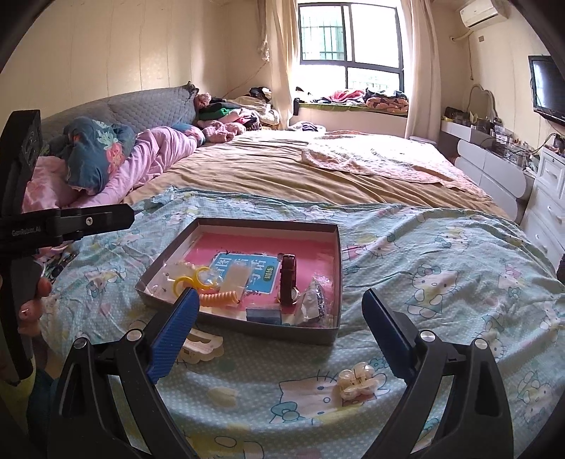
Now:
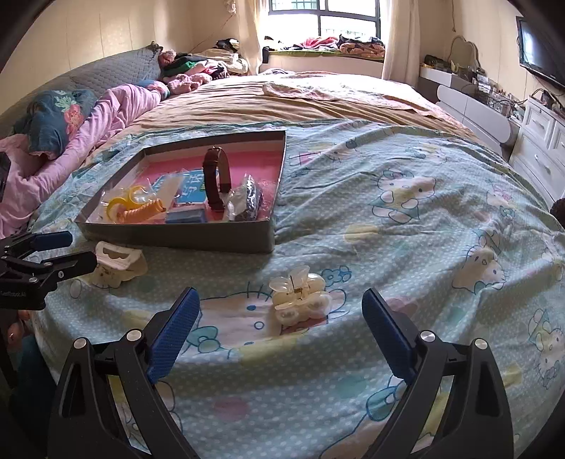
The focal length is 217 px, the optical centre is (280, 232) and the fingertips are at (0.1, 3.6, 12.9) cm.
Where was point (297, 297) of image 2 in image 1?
[357, 382]
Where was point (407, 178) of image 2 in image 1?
[435, 274]
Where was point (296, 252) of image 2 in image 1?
[351, 345]
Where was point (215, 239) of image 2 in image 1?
[289, 335]
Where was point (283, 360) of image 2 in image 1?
[346, 423]
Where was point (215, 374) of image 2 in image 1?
[298, 434]
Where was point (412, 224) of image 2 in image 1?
[436, 318]
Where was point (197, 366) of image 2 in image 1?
[287, 431]
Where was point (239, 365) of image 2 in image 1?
[319, 428]
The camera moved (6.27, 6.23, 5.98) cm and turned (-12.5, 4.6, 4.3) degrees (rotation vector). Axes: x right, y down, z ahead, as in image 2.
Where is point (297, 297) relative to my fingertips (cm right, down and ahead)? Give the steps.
In image 1: (357, 382)
Lens distortion: too large to triangulate
Depth by eye ≈ 15.1 cm
Right of the camera ≈ 1.2 cm
Down from the camera ≈ 4.7 cm
Offset = (right, down, depth) - fingertips = (1.2, 4.7, 15.1) - (0.1, 3.6, 12.9) = (1.1, 1.1, 2.2) cm
Between the fingers? no
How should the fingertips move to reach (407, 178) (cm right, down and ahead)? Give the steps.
In image 1: (435, 274)
Lens distortion: too large to triangulate
Depth by eye ≈ 26.8 cm
Right of the camera ≈ 18.3 cm
Down from the camera ≈ -7.7 cm
Offset = (right, down, depth) - fingertips = (18.3, -7.7, 26.8) - (0.1, 3.6, 12.9) = (18.2, -11.3, 13.9) cm
Between the fingers? no
